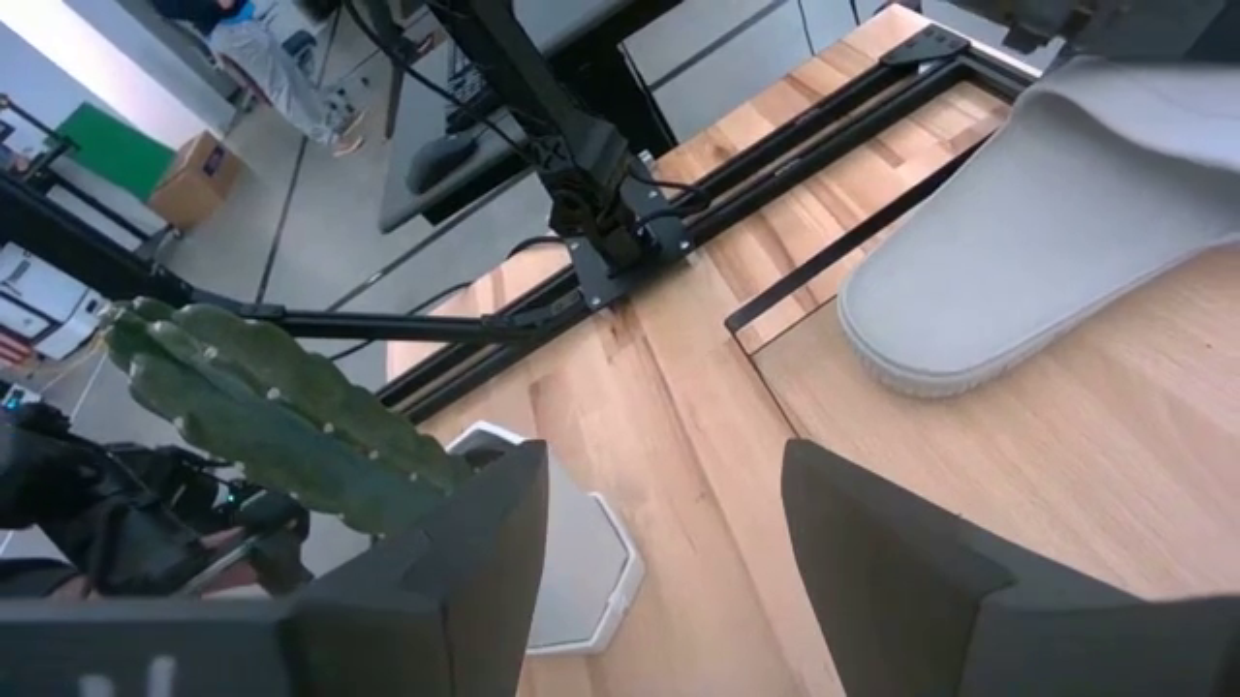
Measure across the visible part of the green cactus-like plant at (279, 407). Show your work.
True span ≈ 6.0 cm
Opposite edges: (242, 467), (312, 355)
Apparent span = √((312 - 242)² + (467 - 355)²) = 132 px
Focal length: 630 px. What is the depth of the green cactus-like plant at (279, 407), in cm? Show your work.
Distance from the camera = focal length × true span / apparent span = 630 × 6.0 / 132 = 28.6 cm
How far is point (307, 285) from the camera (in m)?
3.63
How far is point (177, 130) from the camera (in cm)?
573.6
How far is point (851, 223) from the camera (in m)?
0.58
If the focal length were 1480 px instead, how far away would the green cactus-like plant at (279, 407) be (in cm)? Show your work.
Distance from the camera = focal length × true span / apparent span = 1480 × 6.0 / 132 = 67.3 cm
